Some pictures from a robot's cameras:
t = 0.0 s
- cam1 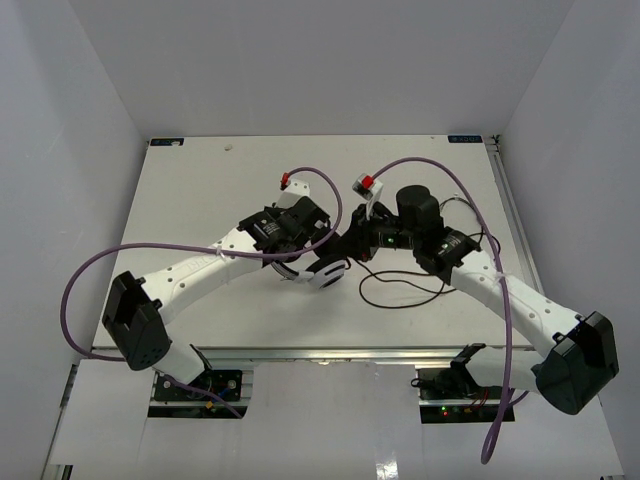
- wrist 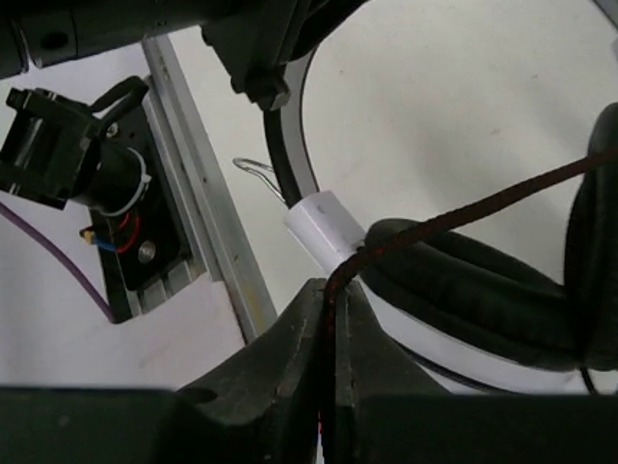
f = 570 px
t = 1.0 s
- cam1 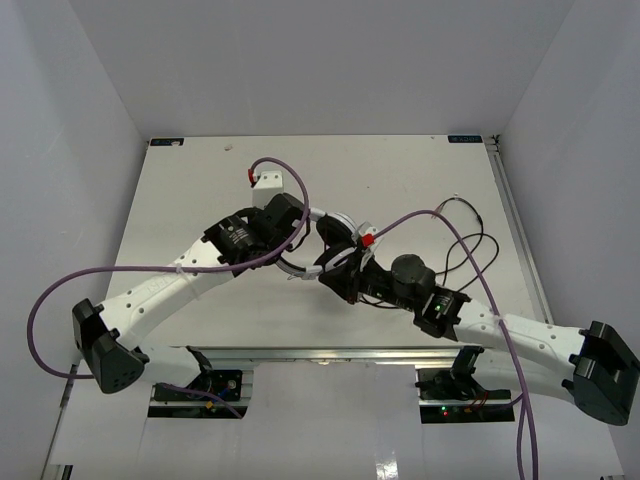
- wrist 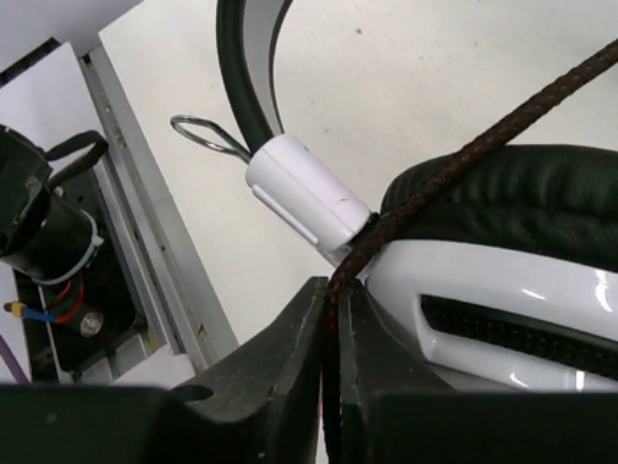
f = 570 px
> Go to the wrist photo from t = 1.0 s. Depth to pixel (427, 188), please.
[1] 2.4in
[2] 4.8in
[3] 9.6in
2
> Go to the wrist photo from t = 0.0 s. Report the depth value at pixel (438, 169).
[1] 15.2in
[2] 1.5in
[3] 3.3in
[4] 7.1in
1
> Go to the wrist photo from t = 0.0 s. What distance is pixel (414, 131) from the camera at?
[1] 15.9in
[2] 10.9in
1
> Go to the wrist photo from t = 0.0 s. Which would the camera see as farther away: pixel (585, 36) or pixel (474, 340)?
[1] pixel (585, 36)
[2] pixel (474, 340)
1
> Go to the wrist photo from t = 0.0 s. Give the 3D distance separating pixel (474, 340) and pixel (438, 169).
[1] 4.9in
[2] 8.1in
2
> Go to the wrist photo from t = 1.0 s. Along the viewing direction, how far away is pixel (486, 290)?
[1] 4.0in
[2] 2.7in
1
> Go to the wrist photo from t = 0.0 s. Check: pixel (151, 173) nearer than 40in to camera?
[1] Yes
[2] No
1
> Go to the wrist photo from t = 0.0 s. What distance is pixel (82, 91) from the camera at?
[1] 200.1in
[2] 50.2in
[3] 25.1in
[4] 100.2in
3
